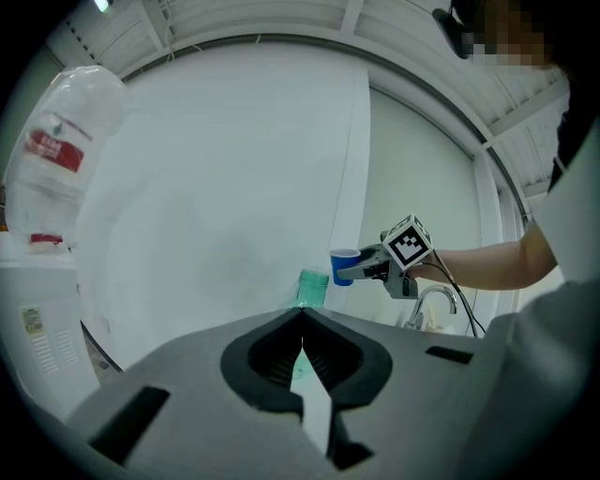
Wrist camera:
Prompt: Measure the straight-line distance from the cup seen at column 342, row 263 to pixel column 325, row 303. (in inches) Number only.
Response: 6.6

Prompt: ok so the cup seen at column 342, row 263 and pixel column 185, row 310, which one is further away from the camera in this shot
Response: pixel column 185, row 310

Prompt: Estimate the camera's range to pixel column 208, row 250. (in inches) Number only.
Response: 15.3

